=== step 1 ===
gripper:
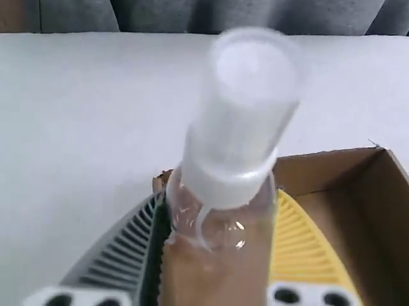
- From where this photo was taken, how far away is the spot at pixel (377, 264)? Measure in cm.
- 23.0 cm
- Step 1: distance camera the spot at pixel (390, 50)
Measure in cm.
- 37.4 cm
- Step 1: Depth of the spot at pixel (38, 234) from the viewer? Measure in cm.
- 21.8 cm
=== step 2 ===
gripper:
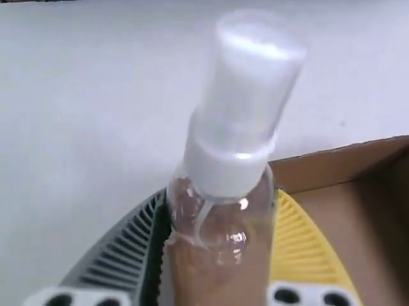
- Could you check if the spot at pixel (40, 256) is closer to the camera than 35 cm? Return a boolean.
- true
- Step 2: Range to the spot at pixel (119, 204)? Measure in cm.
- 19.3 cm
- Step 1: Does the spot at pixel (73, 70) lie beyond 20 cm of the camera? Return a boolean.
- true
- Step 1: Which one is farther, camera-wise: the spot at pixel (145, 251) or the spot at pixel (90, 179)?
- the spot at pixel (90, 179)
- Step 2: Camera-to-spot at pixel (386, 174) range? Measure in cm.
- 19.7 cm
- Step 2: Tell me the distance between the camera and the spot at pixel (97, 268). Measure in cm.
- 8.5 cm
